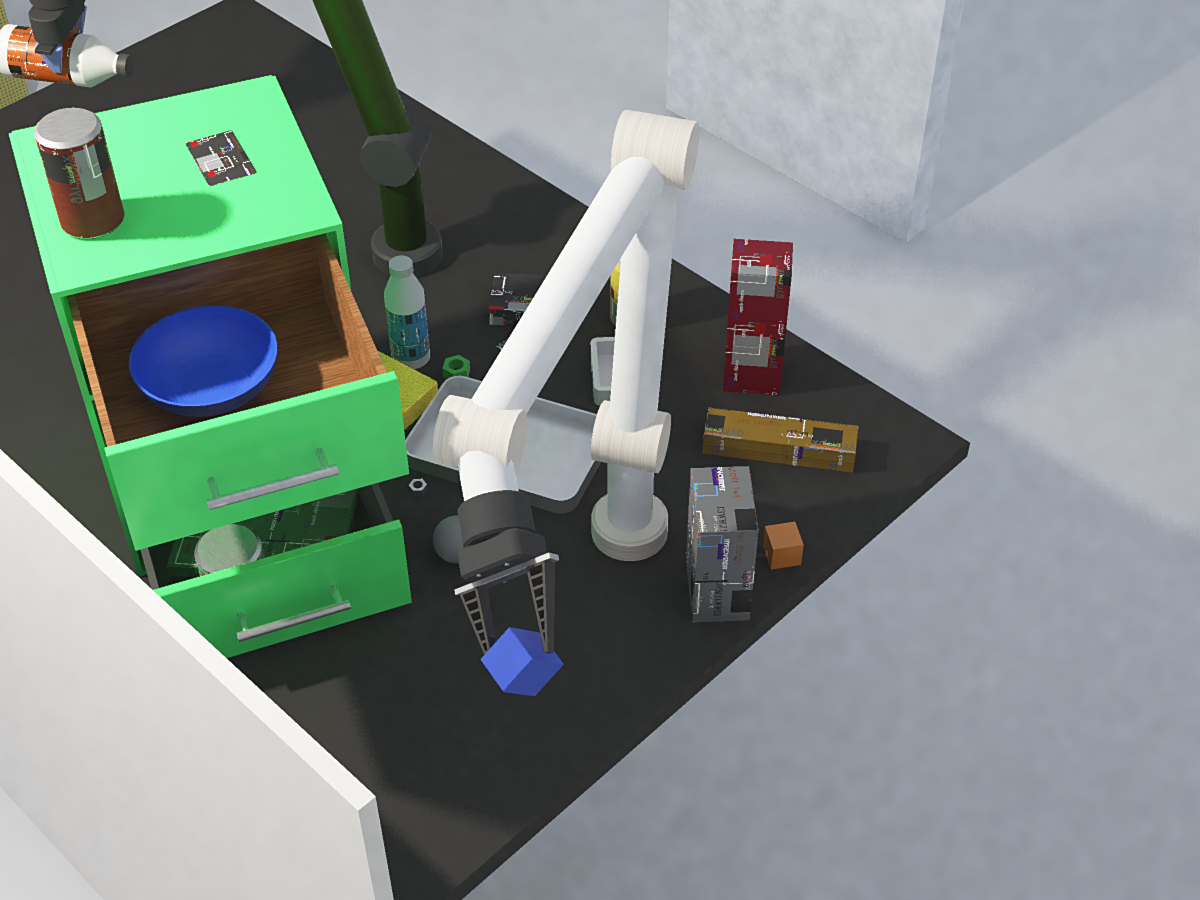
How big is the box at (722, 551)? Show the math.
Real size ≈ 18.3 cm
Endpoints: (722, 467), (722, 620)
Size in the image = 620 − 467 = 153 px
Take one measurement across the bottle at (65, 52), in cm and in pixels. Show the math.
Real size ≈ 6.4 cm
Endpoints: (62, 83), (68, 35)
Size in the image = √((68 − 62)² + (83 − 35)²) = 48 px
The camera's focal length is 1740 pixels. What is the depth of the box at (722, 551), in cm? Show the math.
Distance from the camera = focal length × real size ÷ size in the image = 1740 × 18.3 ÷ 153 = 208.1 cm
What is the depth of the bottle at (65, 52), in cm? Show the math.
Distance from the camera = focal length × real size ÷ size in the image = 1740 × 6.4 ÷ 48 = 232.0 cm
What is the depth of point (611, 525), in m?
2.065
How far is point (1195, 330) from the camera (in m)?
3.684
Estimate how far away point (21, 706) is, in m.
2.389
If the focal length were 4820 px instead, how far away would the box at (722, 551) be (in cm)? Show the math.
Distance from the camera = focal length × real size ÷ size in the image = 4820 × 18.3 ÷ 153 = 576.5 cm
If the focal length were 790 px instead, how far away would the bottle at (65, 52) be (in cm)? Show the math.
Distance from the camera = focal length × real size ÷ size in the image = 790 × 6.4 ÷ 48 = 105.3 cm
